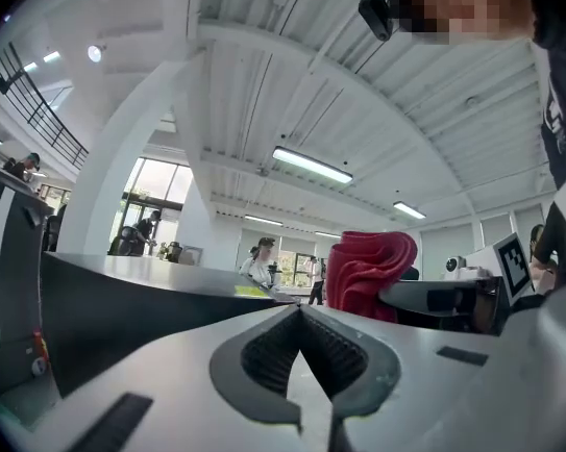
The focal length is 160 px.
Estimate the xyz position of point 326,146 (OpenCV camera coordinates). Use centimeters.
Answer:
(60.8, -114.1, 205.0)

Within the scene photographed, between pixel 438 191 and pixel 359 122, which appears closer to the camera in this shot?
pixel 359 122

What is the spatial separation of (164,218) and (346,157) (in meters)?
6.292

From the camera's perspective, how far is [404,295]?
0.380ft

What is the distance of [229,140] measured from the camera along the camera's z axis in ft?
7.157

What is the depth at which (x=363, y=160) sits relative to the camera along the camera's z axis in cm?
216.5

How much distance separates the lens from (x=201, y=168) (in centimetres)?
264.1

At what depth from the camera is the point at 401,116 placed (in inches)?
47.06

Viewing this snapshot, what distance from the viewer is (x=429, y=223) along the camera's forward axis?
3490mm

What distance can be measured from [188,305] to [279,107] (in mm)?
2027

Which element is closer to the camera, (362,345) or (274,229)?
(362,345)

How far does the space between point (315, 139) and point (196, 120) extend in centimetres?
155.4

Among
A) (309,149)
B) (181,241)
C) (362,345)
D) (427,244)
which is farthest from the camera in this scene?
(181,241)

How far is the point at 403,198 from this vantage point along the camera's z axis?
289.4cm

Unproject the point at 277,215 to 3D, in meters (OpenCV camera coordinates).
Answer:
(-0.154, -0.323, 4.612)

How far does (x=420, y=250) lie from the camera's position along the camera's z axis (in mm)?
3639

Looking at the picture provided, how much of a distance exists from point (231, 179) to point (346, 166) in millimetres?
2353

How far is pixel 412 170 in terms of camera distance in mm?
2024

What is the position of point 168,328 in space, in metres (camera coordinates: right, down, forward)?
(-0.144, 0.125, 0.152)

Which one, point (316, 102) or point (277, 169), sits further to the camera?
point (277, 169)

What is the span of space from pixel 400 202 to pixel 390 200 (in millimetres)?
649

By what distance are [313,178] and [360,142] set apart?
1185 millimetres

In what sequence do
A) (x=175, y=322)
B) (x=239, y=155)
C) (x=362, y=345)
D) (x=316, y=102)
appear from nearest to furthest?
(x=362, y=345) → (x=175, y=322) → (x=316, y=102) → (x=239, y=155)
